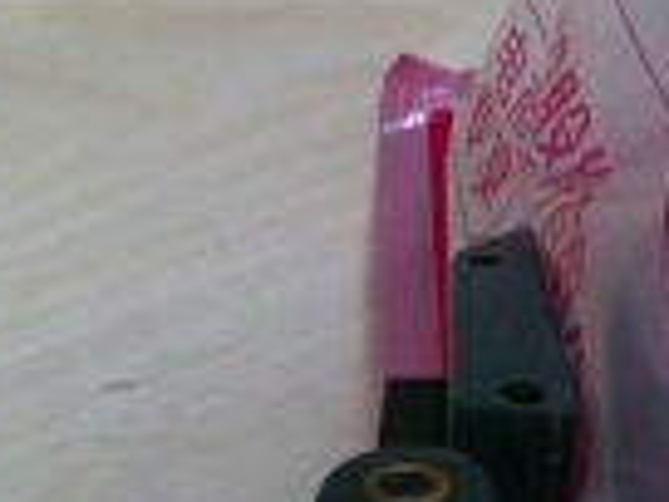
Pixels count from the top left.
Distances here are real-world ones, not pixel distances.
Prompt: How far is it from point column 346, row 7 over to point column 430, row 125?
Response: 3.6 centimeters

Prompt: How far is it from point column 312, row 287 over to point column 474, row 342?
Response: 7.3 centimeters

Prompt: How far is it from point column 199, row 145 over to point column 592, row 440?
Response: 10.2 centimeters

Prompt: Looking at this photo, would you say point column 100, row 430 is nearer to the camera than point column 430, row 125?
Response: yes

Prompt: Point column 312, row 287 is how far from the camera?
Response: 16.5 centimeters

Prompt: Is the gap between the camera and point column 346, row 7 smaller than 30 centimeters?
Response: yes

